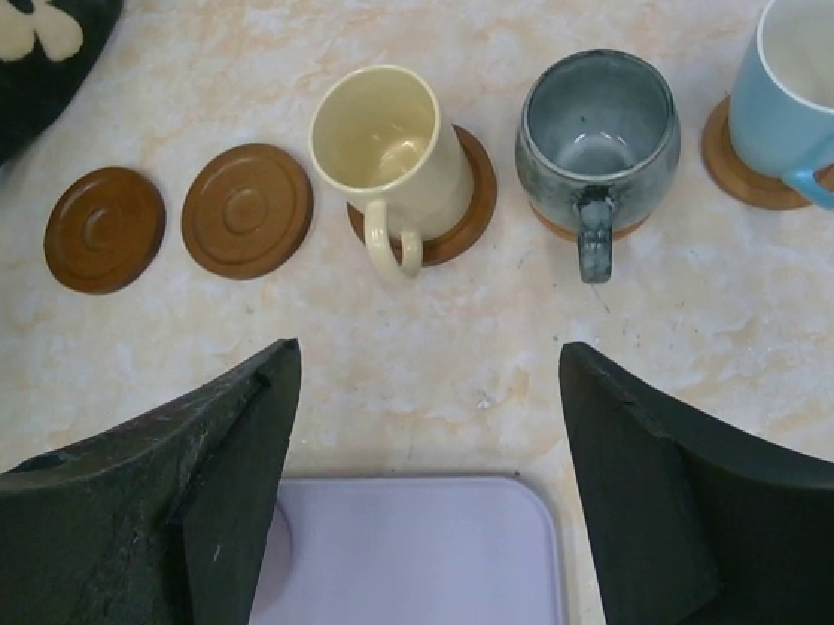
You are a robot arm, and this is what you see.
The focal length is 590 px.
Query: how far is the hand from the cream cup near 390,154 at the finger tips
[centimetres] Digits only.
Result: 28.9
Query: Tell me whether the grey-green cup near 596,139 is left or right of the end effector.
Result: right
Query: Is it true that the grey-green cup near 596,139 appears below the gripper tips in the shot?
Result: no
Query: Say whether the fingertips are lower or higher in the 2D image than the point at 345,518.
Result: higher
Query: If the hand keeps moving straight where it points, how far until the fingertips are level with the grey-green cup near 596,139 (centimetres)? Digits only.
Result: 23.9
